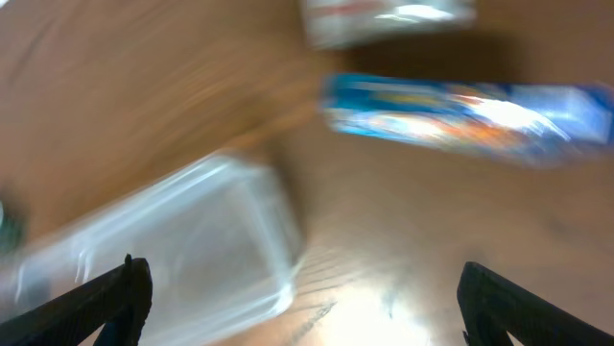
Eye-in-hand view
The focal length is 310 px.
does point (x=342, y=330) sit further than 8.8in away from the lens
1: Yes
2: No
Answer: 1
Depth to point (x=220, y=13), please.
1: 13.6in
2: 9.4in
Answer: 1
hey which is further back, point (x=414, y=194) or point (x=82, y=195)
1: point (x=414, y=194)
2: point (x=82, y=195)
Answer: 2
Give the depth of point (x=589, y=83) relative to the camera.
1: 10.3in
2: 2.3in
3: 3.8in
4: 6.2in
Answer: 1
